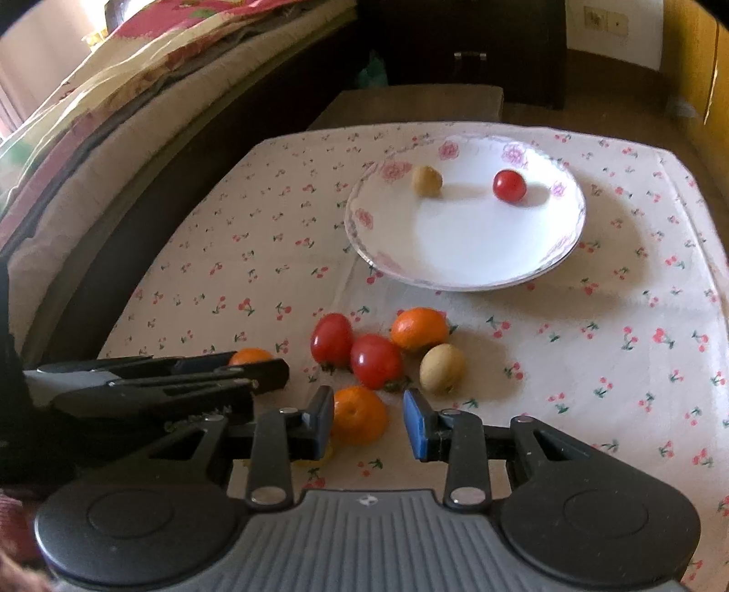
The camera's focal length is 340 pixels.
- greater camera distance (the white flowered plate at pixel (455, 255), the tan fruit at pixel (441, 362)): The white flowered plate
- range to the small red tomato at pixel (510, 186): 242 millimeters
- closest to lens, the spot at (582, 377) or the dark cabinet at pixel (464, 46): The spot at (582, 377)
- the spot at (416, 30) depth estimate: 698 millimeters
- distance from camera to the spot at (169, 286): 316 millimeters
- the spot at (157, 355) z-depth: 271 millimeters
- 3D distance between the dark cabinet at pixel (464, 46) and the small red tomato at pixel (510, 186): 811 millimeters
